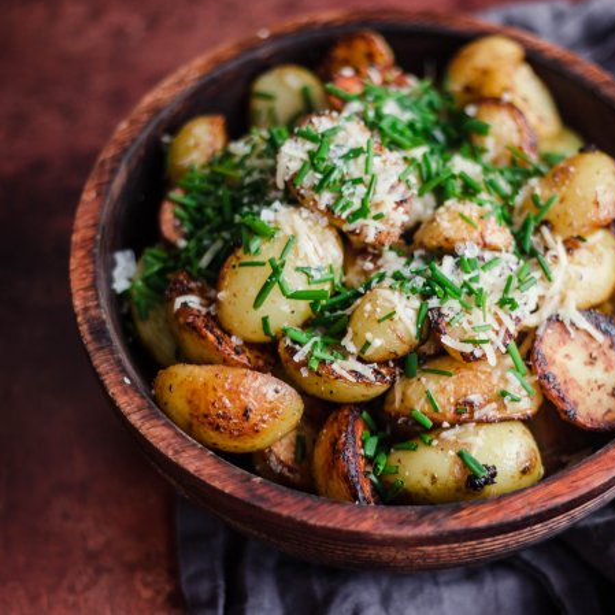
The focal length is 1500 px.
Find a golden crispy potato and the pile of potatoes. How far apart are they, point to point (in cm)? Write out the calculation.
Golden crispy potato: pixel (456, 475), depth ≈ 48.7 cm
Pile of potatoes: pixel (466, 389), depth ≈ 49.0 cm
Difference in the image plane ≈ 2.8 cm
Depth difference = 49.0 - 48.7 = 0.3 cm
Total distance = √(difference in the image plane² + depth difference²) = √(2.8² + 0.3²) = 2.8 cm
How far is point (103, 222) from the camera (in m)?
0.54
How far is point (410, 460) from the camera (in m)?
0.49
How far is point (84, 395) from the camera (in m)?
0.60
